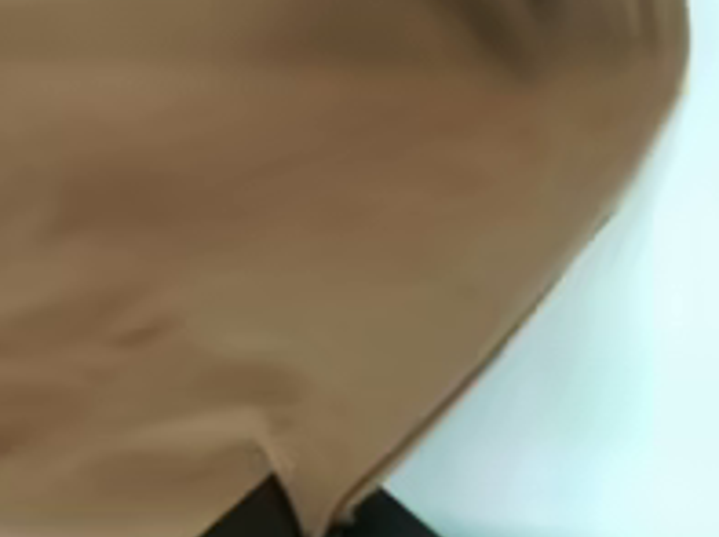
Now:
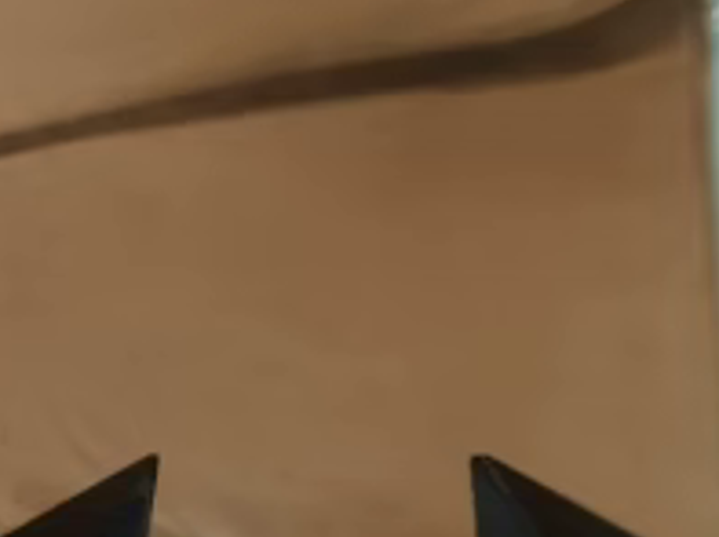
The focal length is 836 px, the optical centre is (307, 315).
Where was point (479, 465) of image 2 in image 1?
on the gripper
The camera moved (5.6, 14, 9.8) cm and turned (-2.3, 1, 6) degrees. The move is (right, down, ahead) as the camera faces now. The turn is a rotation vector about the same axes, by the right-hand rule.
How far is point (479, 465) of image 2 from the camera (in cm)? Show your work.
Match in image 1: it moves with the camera, so can't triangulate
Estimated depth ≈ 19.0 cm
